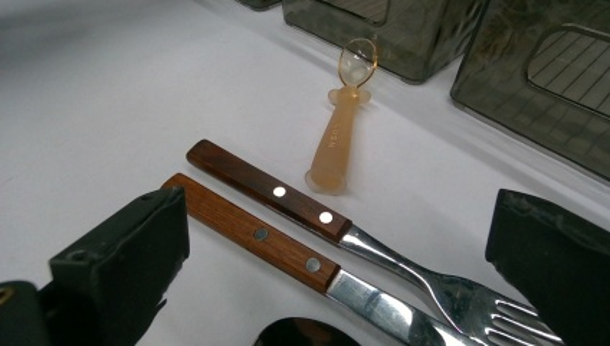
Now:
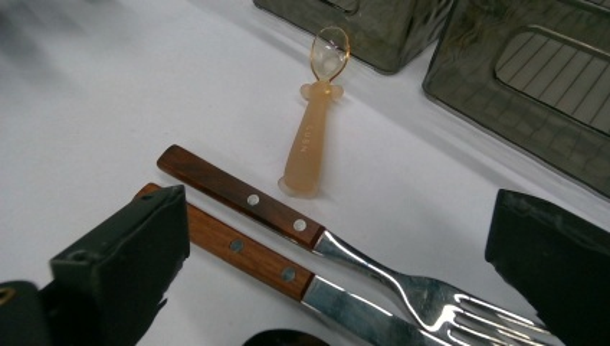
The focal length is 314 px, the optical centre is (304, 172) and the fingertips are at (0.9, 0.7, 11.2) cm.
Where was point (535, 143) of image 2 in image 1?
[572, 150]
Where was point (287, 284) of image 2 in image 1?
[311, 274]
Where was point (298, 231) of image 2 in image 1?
[324, 223]
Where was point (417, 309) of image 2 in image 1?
[450, 308]
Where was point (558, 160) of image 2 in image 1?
[599, 168]
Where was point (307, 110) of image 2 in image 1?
[334, 113]
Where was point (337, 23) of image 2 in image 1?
[365, 36]
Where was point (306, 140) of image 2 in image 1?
[334, 137]
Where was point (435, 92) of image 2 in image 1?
[463, 100]
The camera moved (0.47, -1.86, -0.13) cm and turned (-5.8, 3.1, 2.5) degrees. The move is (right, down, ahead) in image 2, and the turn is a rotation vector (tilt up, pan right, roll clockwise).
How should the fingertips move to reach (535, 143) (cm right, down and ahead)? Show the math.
In image 1: (572, 150)
Lens distortion: small
Corrected for the turn = (572, 150) rotated by (5.8, -3.1, -2.5) degrees = (545, 108)
Parallax in y = 108 - 143 = -35 px
Pixels from centre = 108 - 172 = -64 px
Depth = (focal length * move down - pixels from centre * move ahead) / parallax = (314 * (-1.86) - (-64) * (-0.13)) / (-35) = (-584.04 - 8.32) / (-35) = -592.36 / (-35) = 16.9 cm
Right of the camera: about 12.6 cm
Down from the camera: about -1.6 cm
From the fingertips = (right, down, depth) - fingertips = (12.6, -1.6, 16.9) - (0.9, 0.7, 11.2) = (11.7, -2.3, 5.7) cm
Between the fingers? no
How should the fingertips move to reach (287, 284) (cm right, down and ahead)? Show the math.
In image 1: (311, 274)
Lens distortion: small
Corrected for the turn = (311, 274) rotated by (5.8, -3.1, -2.5) degrees = (298, 240)
Parallax in y = 240 - 284 = -44 px
Pixels from centre = 240 - 172 = 68 px
Depth = (focal length * move down - pixels from centre * move ahead) / parallax = (314 * (-1.86) - 68 * (-0.13)) / (-44) = (-584.04 - (-8.84)) / (-44) = -575.2 / (-44) = 13.1 cm
Right of the camera = (x - centre x) * depth / focal length = (287 - 304) * 13.1 / 314 = -0.7 cm
Down from the camera = (y - centre y) * depth / focal length = (284 - 172) * 13.1 / 314 = 4.7 cm
From the fingertips = (right, down, depth) - fingertips = (-0.7, 4.7, 13.1) - (0.9, 0.7, 11.2) = (-1.6, 4.0, 1.9) cm
Between the fingers? no
